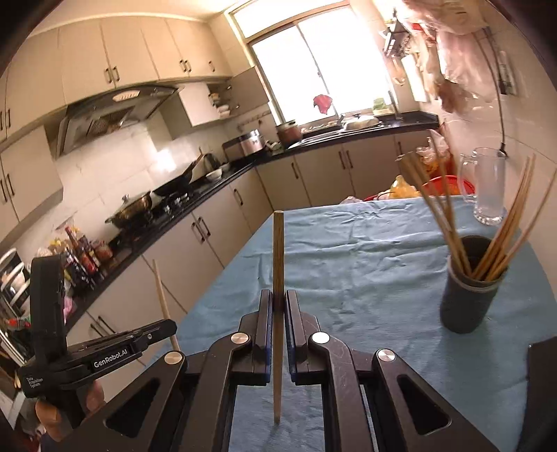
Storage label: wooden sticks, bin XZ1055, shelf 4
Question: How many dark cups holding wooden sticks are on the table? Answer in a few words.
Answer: Just one cup

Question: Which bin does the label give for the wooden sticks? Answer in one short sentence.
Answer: The label gives bin XZ1055.

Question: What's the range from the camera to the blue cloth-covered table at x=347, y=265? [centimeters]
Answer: 37.6 cm

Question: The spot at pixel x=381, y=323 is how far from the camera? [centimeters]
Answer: 25.2 cm

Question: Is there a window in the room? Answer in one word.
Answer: Yes

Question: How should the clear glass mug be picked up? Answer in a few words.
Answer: Gently, by its handle

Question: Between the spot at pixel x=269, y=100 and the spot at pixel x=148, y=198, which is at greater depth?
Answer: the spot at pixel x=269, y=100

